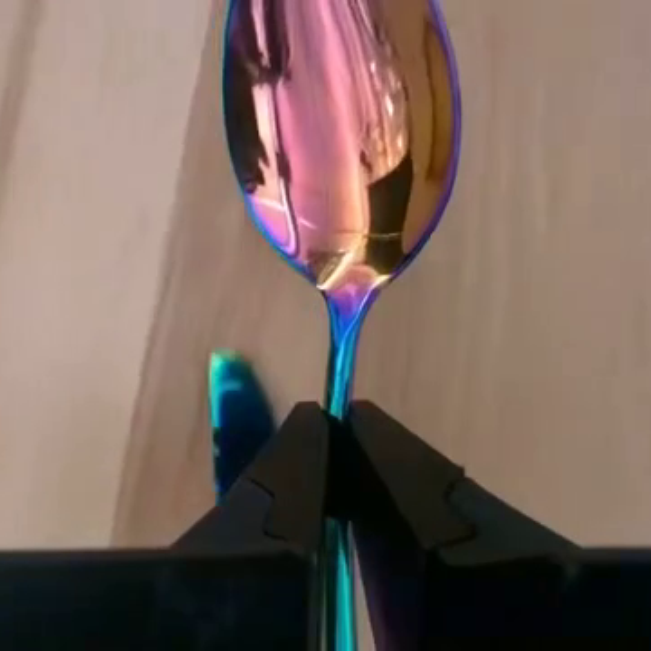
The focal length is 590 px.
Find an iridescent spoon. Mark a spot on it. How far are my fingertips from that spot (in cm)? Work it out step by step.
Where the fingertips would meet: pixel (332, 434), depth: about 11.0 cm
Iridescent spoon: pixel (342, 102), depth: about 9.6 cm
Ahead = object depth - fingertip depth = 9.6 - 11.0 = -1.4 cm
Right of the fingertips: about 0.0 cm
Down from the fingertips: about -5.7 cm
Straight-line distance = sqrt(ahead^2 + right^2 + down^2) = sqrt((-1.4)^2 + 0.0^2 + (-5.7)^2) = 5.9 cm
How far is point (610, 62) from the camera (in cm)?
14.5
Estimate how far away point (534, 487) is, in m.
0.137
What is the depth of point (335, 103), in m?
0.096
